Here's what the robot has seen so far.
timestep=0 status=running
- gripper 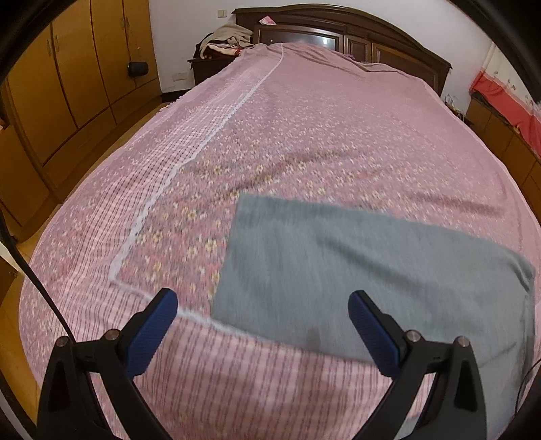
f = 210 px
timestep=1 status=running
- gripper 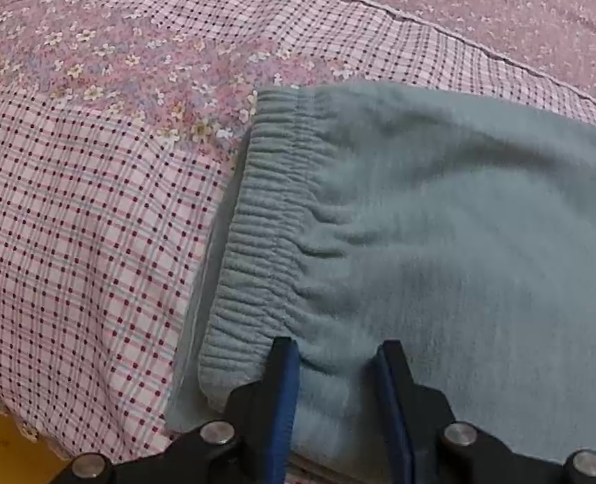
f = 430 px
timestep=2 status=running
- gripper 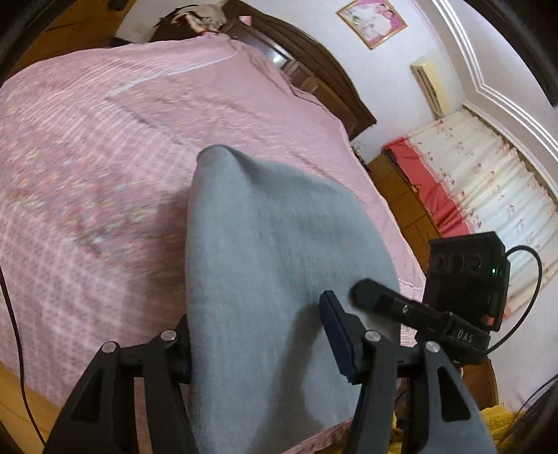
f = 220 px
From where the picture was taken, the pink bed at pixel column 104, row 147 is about 14.6 centimetres away.
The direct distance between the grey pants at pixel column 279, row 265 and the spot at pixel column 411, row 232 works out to 247.8 centimetres.
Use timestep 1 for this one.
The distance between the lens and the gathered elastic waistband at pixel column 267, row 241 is 14.8 centimetres.
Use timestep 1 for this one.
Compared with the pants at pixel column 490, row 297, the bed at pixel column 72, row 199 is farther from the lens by 3.5 centimetres.
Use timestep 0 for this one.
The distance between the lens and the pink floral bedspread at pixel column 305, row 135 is 29.5 centimetres.
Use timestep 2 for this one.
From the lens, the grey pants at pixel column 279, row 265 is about 12.0 centimetres away.
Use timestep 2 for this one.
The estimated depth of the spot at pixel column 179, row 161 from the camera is 21.1 centimetres.
